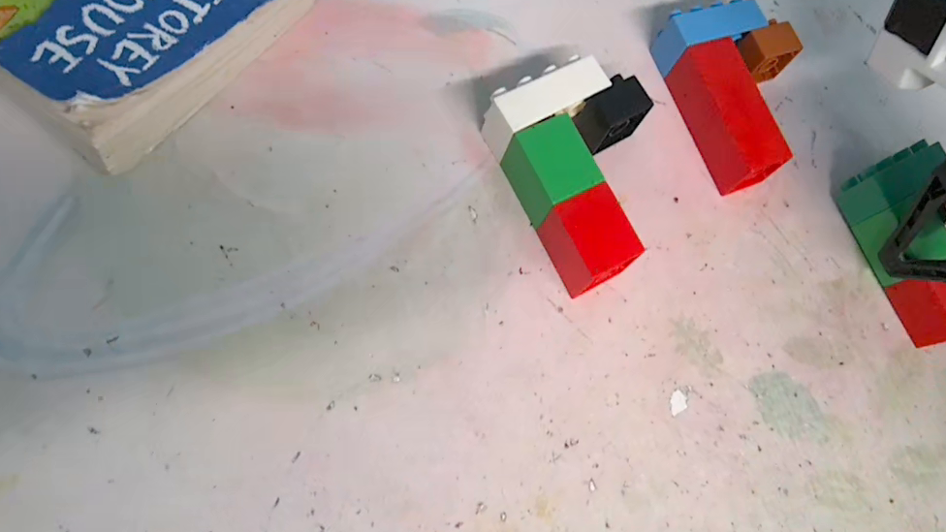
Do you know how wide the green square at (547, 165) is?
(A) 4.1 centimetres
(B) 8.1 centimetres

(A)

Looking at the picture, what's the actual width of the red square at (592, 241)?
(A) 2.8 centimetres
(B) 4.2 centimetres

(B)

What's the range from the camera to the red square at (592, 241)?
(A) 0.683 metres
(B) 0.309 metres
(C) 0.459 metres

(B)

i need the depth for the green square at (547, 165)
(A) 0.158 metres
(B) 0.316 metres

(B)

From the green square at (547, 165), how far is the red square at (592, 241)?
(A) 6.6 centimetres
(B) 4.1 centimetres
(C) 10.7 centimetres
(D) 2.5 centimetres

(B)

